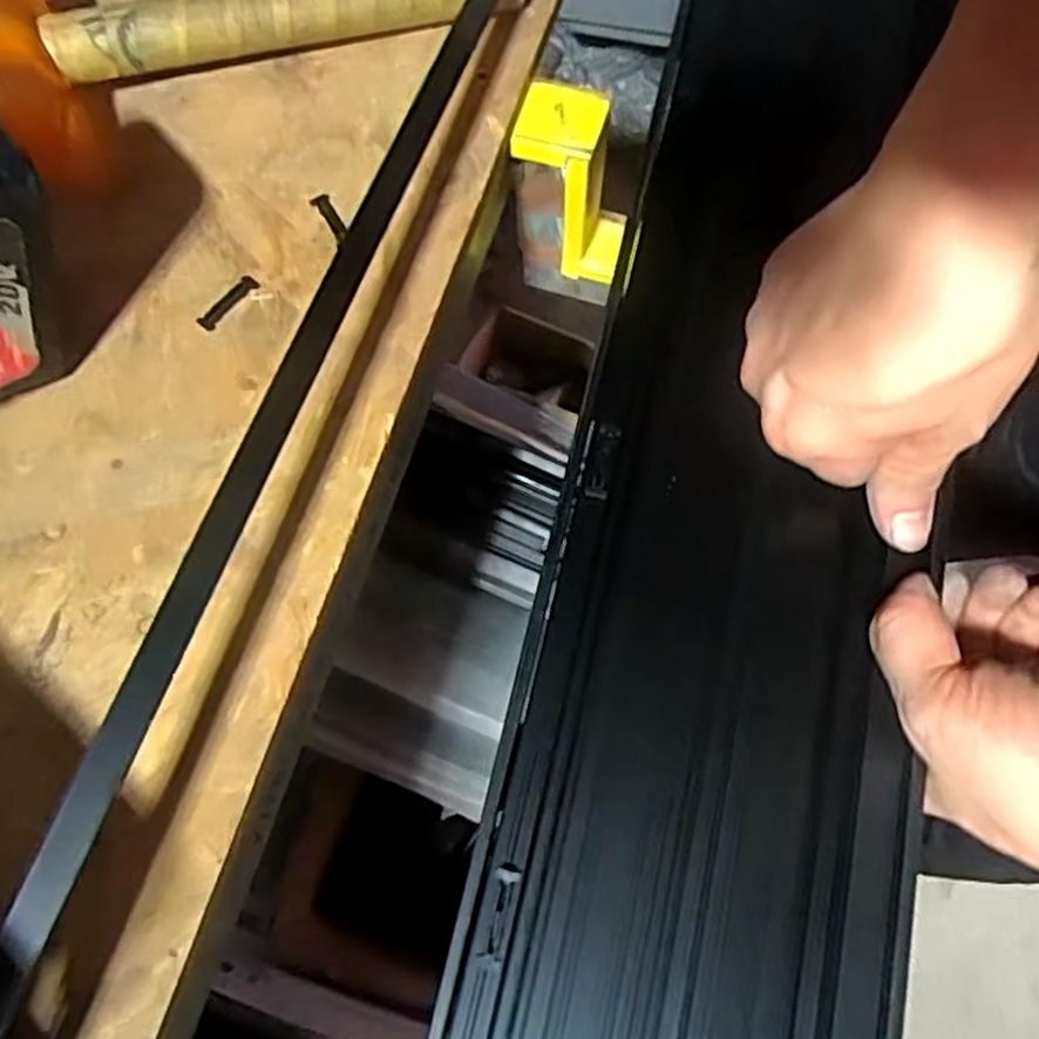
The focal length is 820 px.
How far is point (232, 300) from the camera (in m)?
0.378
